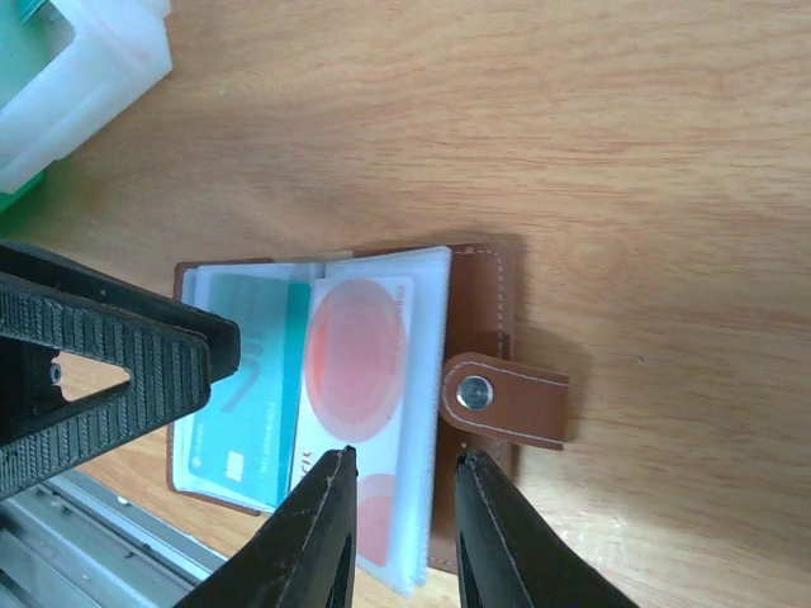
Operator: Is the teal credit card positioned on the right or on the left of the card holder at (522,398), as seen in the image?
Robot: left
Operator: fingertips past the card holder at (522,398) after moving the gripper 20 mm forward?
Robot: no
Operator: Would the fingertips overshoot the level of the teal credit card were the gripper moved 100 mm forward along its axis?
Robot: yes
